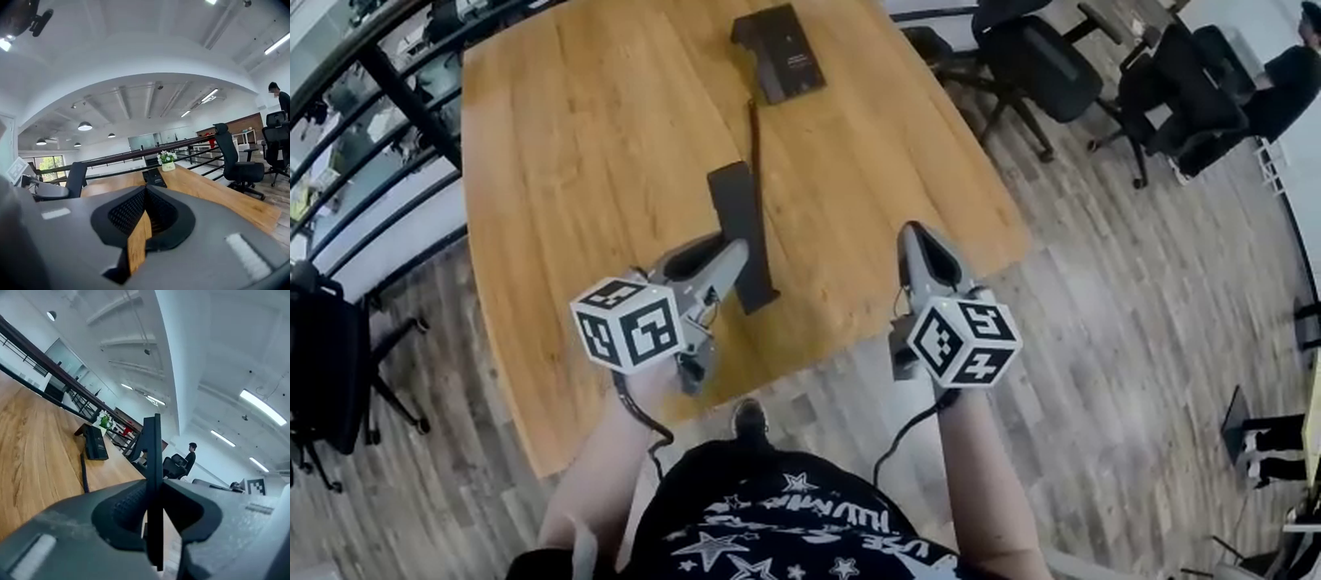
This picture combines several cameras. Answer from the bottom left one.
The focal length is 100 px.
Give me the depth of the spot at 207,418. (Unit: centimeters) Roughly 383.5 cm
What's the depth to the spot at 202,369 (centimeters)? Roughly 213.6 cm
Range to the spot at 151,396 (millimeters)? Roughly 4797 mm
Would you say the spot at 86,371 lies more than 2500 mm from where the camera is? Yes
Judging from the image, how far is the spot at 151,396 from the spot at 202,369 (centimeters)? Roughly 295.3 cm
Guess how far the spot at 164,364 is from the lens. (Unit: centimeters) Roughly 134.8 cm
